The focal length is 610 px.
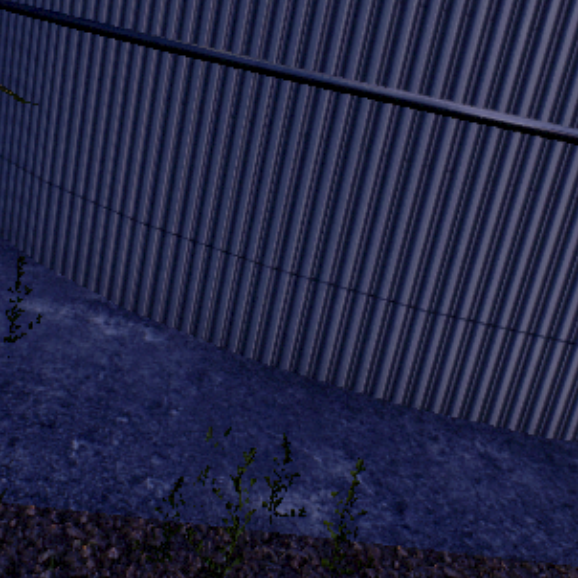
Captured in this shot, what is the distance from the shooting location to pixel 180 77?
5.64 m

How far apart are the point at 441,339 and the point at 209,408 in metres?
2.17

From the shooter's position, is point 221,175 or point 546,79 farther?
point 221,175

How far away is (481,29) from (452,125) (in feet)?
2.67

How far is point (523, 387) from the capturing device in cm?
588

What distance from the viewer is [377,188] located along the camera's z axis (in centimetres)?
538

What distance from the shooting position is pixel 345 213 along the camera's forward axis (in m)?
5.52

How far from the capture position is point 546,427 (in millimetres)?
6014

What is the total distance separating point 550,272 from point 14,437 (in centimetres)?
450

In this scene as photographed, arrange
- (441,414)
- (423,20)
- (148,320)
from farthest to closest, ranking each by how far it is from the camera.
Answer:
(148,320) > (441,414) > (423,20)

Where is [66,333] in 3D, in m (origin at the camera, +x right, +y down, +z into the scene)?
(-2.10, 0.37, 5.96)

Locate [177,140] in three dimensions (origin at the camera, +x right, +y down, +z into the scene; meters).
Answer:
(-1.10, -1.48, 5.85)

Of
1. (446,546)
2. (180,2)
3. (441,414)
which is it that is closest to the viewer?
(446,546)

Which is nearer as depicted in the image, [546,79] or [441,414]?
[546,79]

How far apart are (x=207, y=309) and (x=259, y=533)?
8.37ft

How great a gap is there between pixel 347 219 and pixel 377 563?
2.72 meters

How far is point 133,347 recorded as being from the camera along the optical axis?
5.98 m

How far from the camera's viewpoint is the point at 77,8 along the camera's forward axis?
19.9ft

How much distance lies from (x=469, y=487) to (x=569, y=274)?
1998mm

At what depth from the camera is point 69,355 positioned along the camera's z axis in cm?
565

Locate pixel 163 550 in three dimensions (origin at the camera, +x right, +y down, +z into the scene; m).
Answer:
(-0.67, 1.36, 3.58)

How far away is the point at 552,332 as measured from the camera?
18.6 ft

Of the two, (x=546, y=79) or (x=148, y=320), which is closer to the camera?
(x=546, y=79)
